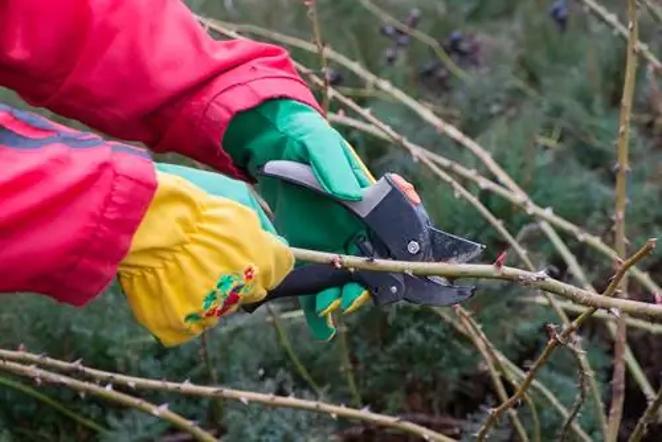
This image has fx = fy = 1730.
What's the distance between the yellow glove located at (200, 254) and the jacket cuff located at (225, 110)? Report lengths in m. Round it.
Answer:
0.2 meters
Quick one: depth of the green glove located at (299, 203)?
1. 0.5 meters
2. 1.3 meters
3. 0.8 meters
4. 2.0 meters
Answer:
2
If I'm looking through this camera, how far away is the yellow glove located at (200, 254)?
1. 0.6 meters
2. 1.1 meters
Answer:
2
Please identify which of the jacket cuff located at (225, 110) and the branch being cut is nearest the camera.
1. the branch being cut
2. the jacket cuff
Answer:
1
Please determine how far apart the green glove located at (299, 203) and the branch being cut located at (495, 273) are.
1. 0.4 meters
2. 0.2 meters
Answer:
2
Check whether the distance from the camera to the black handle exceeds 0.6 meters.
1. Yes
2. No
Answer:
1
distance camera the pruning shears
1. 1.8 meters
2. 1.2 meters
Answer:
2
